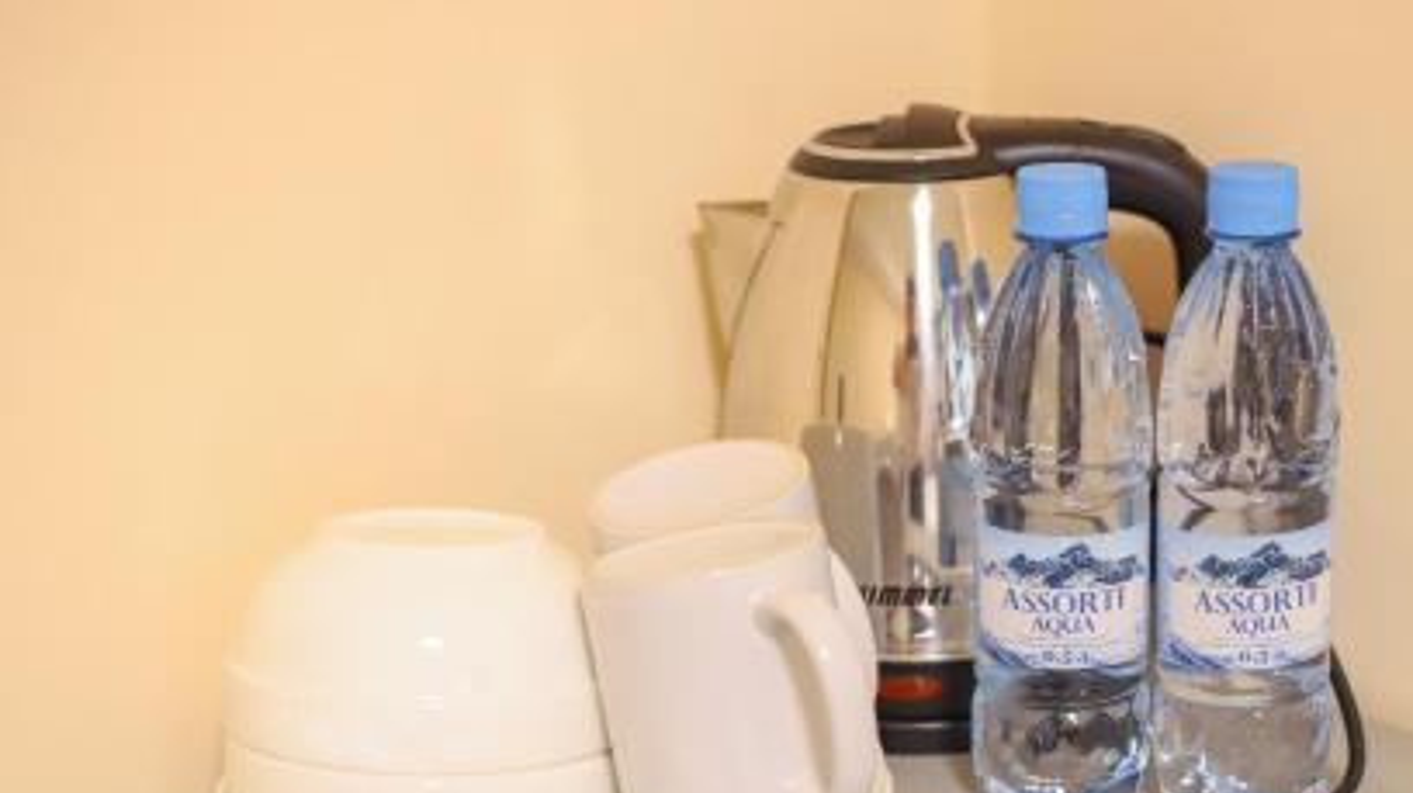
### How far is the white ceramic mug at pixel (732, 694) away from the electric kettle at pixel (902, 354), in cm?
17.8cm

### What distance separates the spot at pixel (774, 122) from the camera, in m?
1.309m

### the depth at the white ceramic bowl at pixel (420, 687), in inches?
42.6in

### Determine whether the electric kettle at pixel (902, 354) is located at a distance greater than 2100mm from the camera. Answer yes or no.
no

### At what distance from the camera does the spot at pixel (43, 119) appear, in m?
1.127m

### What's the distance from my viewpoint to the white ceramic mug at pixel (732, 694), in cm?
106.8cm

